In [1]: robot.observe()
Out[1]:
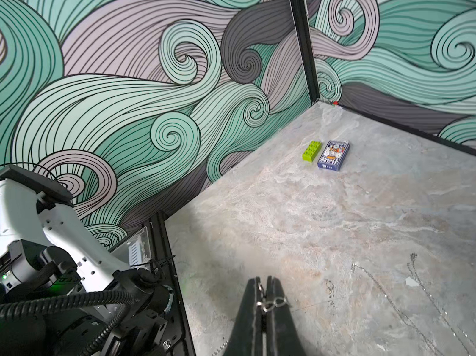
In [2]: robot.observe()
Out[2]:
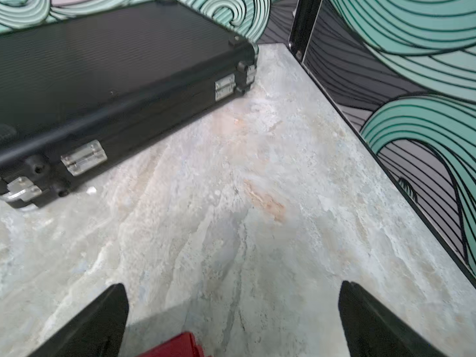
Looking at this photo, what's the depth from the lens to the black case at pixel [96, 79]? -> approx. 21.2 cm
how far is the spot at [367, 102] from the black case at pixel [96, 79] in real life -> approx. 34.1 cm
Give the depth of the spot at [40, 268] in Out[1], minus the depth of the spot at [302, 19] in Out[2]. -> -16.3 cm
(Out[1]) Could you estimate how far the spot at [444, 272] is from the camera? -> approx. 30.4 cm
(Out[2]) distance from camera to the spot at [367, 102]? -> approx. 31.6 cm
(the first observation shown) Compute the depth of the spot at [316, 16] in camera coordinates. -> approx. 59.5 cm
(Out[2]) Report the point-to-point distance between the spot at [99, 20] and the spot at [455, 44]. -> approx. 41.8 cm
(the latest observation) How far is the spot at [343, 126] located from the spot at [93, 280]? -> approx. 33.6 cm
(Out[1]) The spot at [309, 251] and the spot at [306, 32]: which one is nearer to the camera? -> the spot at [309, 251]
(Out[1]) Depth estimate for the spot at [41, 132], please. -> approx. 52.4 cm
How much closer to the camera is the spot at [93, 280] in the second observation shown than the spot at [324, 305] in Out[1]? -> 19.1 cm
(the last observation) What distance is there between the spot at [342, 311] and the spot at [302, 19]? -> approx. 48.8 cm
